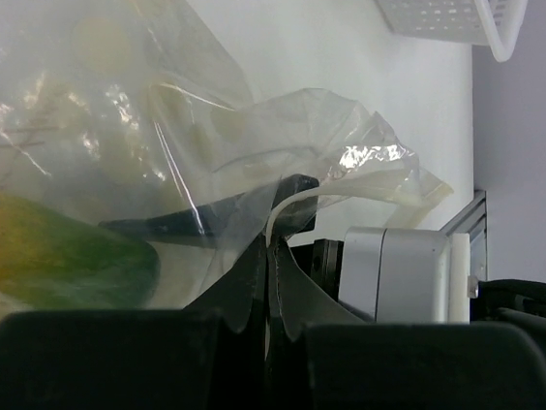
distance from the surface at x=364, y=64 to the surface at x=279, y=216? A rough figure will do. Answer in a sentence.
The actual distance between the surface at x=364, y=64 and the surface at x=279, y=216 is close to 28 cm.

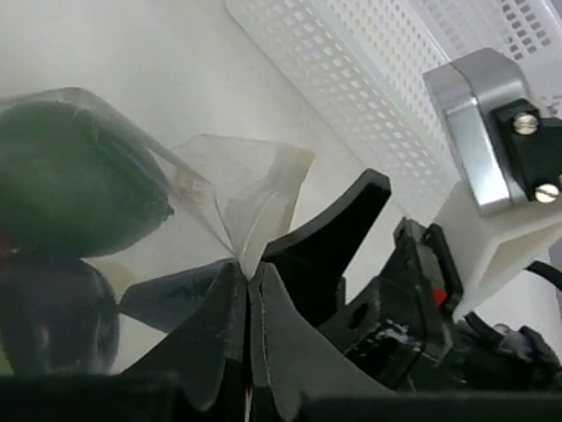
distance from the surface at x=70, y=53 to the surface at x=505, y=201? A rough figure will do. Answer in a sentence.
The actual distance between the surface at x=70, y=53 and the surface at x=505, y=201 is close to 29 cm.

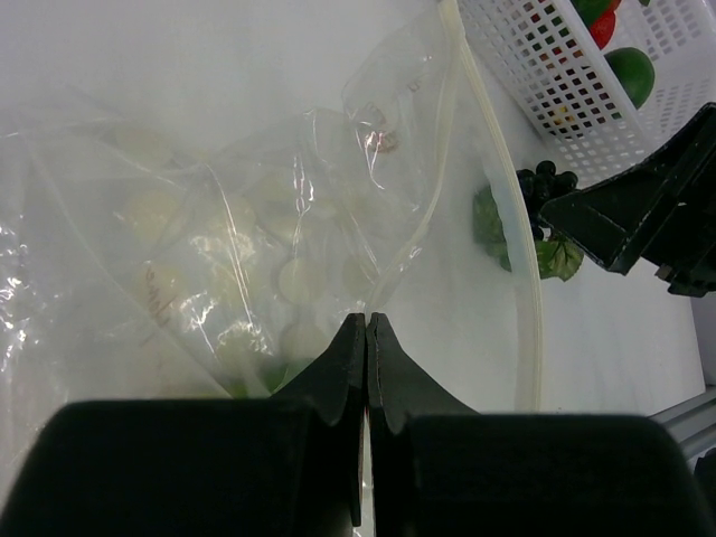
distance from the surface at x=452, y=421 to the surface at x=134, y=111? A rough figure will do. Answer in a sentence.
The actual distance between the surface at x=452, y=421 and the surface at x=134, y=111 is close to 27 cm.

